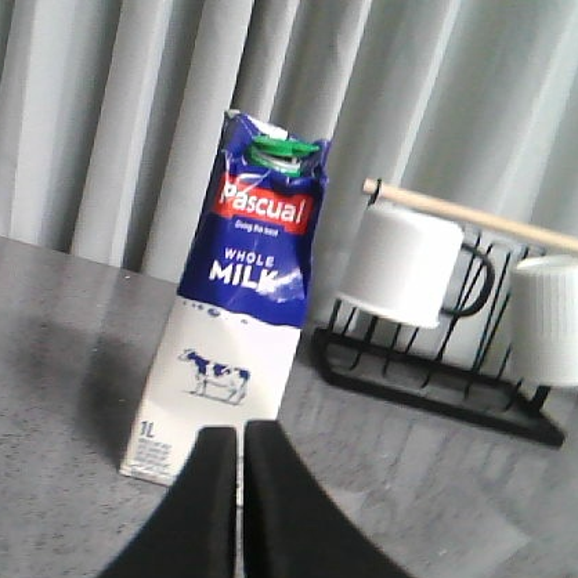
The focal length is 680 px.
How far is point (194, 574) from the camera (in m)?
0.072
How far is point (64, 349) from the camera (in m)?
0.502
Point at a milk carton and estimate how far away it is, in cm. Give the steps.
Pixel: (221, 362)
Edge pixels: (177, 292), (299, 328)
Span in the image = √((299 - 177)² + (328 - 292)²) = 127 px
Real span ≈ 6.4 cm
Depth = focal length × real span / span in the image = 680 × 6.4 / 127 = 34.3 cm
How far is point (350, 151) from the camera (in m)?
0.751
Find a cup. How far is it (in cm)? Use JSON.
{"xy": [560, 324], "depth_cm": 56.6}
